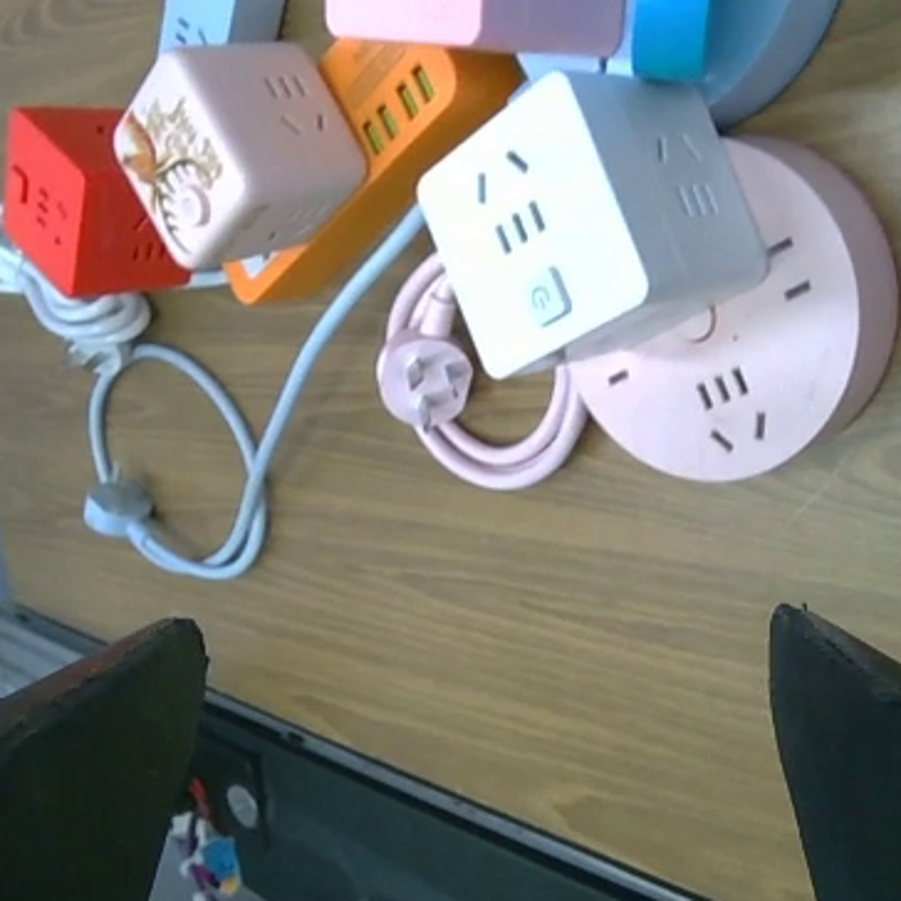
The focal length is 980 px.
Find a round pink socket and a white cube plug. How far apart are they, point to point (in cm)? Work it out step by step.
Round pink socket: at (775, 352), depth ≈ 27.0 cm
White cube plug: at (575, 228), depth ≈ 23.1 cm
Gap in the image plane ≈ 6.2 cm
Depth gap = 27.0 - 23.1 = 3.9 cm
Straight-line distance = √(gap in the image plane² + depth gap²) = √(6.2² + 3.9²) = 7.3 cm
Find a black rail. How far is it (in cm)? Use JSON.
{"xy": [538, 850], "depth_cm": 44.1}
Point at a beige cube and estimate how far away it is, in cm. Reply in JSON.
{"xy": [228, 149], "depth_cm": 30.8}
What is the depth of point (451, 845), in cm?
47.5
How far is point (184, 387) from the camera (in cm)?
52.4
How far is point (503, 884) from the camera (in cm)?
45.6
